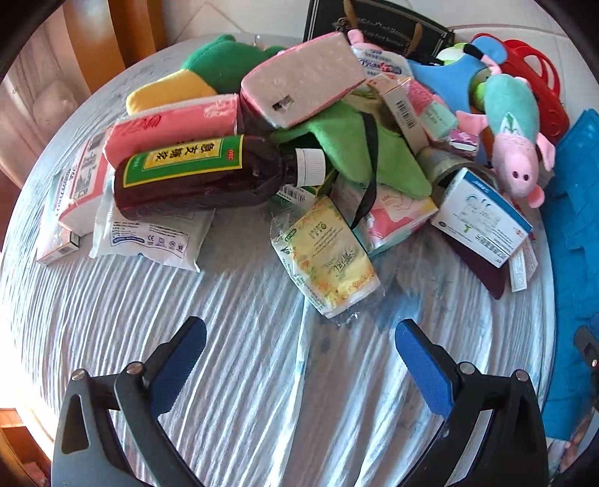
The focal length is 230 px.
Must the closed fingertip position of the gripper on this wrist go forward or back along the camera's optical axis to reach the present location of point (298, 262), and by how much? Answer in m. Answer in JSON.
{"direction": "forward", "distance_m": 0.022}

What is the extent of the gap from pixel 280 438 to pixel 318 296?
0.12 meters

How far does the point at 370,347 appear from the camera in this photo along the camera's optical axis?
170 millimetres

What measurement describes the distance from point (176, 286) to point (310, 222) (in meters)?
0.12

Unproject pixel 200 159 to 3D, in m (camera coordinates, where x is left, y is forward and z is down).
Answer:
(0.056, 0.114, -0.053)

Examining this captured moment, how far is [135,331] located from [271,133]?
7.56 inches

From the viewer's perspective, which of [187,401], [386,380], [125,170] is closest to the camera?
[125,170]

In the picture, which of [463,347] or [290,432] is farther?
[463,347]

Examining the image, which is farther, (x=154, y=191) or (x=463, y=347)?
(x=463, y=347)

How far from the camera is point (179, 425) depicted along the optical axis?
130mm

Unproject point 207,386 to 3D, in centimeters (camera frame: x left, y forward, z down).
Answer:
(7.0, 14.7, 10.3)

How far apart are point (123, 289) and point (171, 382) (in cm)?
15.0

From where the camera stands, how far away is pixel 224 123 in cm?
12.7

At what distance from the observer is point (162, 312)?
163 millimetres

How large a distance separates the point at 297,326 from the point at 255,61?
260 millimetres

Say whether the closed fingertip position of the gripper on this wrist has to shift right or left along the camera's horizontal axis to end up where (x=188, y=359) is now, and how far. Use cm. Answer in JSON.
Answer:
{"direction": "left", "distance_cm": 4.7}

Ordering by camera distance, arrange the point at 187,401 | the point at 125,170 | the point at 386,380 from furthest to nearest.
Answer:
the point at 386,380, the point at 187,401, the point at 125,170

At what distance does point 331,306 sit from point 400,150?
5.47 inches

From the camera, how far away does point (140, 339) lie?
5.99 inches

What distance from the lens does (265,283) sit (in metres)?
0.18

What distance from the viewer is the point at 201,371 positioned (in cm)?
15.1

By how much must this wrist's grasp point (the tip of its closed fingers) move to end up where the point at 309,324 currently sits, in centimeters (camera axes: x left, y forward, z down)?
(-0.8, 4.2, 2.0)

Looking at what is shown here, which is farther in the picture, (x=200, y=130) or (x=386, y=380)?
(x=386, y=380)

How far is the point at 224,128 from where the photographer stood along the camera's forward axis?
0.421ft

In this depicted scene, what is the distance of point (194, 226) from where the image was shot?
0.556 ft

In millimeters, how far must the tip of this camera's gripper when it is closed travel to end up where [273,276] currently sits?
59

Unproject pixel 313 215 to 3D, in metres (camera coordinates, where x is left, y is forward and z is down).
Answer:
(-0.009, 0.151, -0.025)
